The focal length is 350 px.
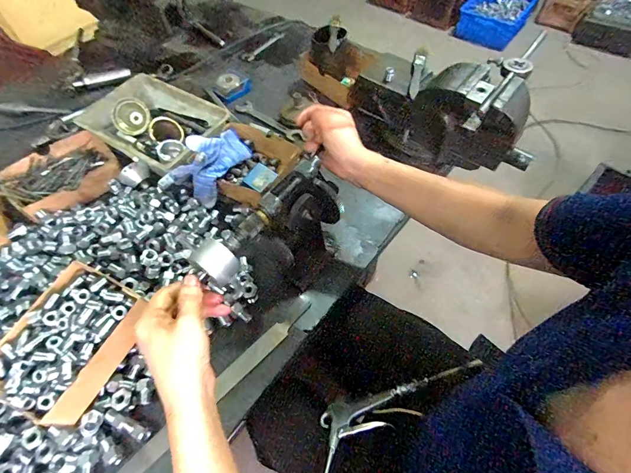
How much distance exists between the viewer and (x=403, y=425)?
0.528 metres

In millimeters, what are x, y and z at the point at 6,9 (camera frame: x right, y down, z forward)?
(-1361, -999, 1559)

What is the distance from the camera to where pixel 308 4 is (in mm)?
1488

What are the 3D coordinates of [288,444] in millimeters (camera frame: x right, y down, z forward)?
(-44, 331, 562)

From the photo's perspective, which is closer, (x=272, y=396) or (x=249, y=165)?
(x=272, y=396)

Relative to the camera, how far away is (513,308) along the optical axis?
3.668ft

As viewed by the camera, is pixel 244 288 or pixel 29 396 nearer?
pixel 29 396

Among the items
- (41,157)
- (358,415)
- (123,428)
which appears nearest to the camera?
(123,428)

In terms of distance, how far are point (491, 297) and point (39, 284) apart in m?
1.161

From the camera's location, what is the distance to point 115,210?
0.582m

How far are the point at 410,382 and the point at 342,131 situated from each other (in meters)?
0.399

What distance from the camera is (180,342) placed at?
0.978 feet

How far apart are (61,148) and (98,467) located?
1.777 feet

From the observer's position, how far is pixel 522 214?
0.409 meters

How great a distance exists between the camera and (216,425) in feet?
0.973

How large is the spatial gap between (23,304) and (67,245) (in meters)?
0.097

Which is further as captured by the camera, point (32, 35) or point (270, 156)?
point (32, 35)

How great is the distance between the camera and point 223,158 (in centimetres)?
63.0

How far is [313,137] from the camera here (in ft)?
1.626

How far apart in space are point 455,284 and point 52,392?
1104mm

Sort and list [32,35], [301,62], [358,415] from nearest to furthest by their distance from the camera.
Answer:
[358,415], [301,62], [32,35]

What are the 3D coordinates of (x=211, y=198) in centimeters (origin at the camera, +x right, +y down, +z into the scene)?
(-17.6, -6.4, 60.0)

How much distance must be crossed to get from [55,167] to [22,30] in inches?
60.33
